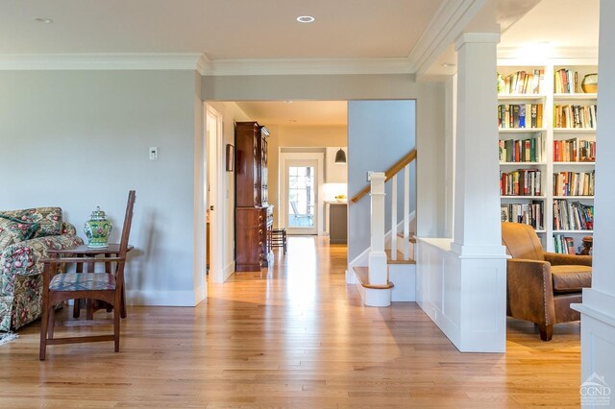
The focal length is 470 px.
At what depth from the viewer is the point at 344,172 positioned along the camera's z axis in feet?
38.9

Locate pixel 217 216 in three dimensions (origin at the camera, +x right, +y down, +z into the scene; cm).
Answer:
(-114, 15, 600)

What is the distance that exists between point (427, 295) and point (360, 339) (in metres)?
1.08

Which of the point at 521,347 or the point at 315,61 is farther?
the point at 315,61

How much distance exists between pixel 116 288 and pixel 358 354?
1753 mm

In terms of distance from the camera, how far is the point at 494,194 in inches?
130

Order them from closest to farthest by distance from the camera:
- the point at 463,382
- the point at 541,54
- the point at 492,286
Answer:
the point at 463,382
the point at 492,286
the point at 541,54

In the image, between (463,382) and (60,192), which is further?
(60,192)

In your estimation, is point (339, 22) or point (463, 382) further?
point (339, 22)

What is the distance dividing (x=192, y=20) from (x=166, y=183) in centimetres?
167

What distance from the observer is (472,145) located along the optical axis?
3.29 m

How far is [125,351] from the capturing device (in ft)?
10.9

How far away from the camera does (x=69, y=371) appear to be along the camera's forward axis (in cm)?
296

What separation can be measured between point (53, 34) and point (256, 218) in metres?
3.53

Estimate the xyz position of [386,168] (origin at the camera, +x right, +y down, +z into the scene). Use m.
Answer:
(1.00, -0.46, 5.99)

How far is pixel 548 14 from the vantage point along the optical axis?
3633 millimetres

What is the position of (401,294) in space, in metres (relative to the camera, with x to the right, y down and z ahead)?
(0.97, 0.93, 4.89)

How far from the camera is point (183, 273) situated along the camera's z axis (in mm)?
4738

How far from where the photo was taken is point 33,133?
15.6 feet

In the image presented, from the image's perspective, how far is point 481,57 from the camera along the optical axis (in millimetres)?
3318

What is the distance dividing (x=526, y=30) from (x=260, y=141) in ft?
14.2

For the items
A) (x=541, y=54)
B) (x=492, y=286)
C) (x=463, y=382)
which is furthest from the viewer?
(x=541, y=54)

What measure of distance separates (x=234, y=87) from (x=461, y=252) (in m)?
2.88
